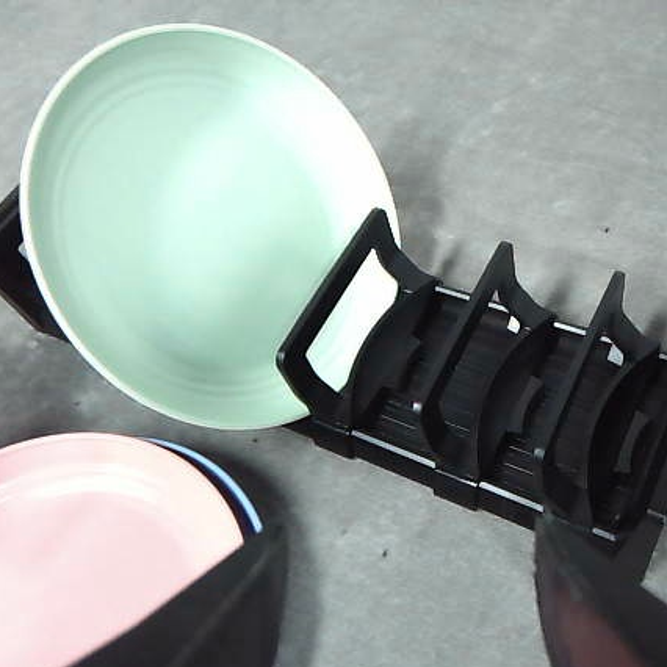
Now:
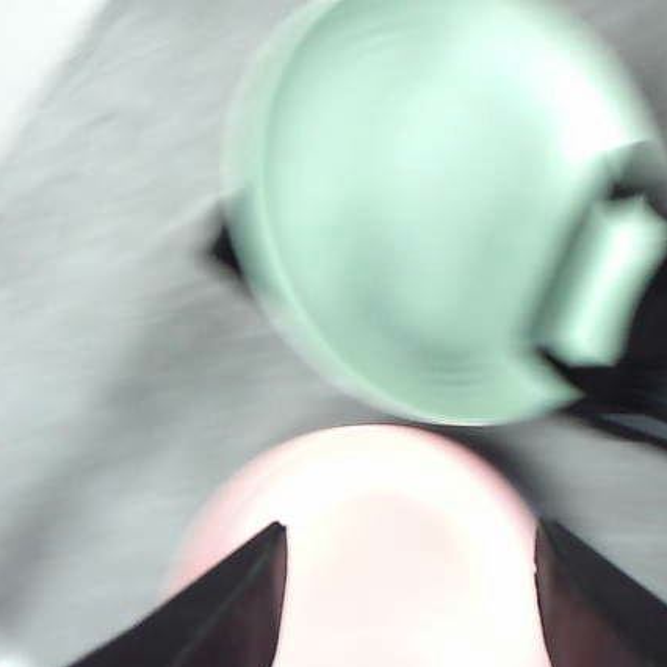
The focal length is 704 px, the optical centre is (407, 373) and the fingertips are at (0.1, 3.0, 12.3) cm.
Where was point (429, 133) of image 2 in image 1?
[211, 174]
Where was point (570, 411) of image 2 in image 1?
[297, 427]
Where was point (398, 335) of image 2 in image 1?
[164, 349]
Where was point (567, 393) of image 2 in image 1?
[302, 410]
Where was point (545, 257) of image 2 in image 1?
[311, 294]
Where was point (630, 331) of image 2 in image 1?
[357, 361]
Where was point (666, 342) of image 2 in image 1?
[386, 372]
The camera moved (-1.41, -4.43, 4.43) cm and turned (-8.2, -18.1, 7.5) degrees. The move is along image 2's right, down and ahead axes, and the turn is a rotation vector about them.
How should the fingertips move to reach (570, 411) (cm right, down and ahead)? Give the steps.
Same point in image 1: (297, 427)
Lens distortion: small
Without the rotation = (297, 427) rotated by (8.2, 18.1, -7.5) degrees = (522, 325)
Shift in y = 325 - 411 = -86 px
Pixels from centre = 325 - 373 = -48 px
Depth = (focal length * move down - pixels from centre * move ahead) / shift = (704 * (-4.43) - (-48) * 4.43) / (-86) = (-3118.72 - (-212.64)) / (-86) = -2906.08 / (-86) = 33.8 cm
Right of the camera = (x - centre x) * depth / focal length = (570 - 407) * 33.8 / 704 = 7.8 cm
Down from the camera = (y - centre y) * depth / focal length = (411 - 373) * 33.8 / 704 = 1.8 cm
From the fingertips = (right, down, depth) - fingertips = (7.8, 1.8, 33.8) - (0.1, 3.0, 12.3) = (7.7, -1.2, 21.5) cm
Would the fingertips close on that exact spot? no
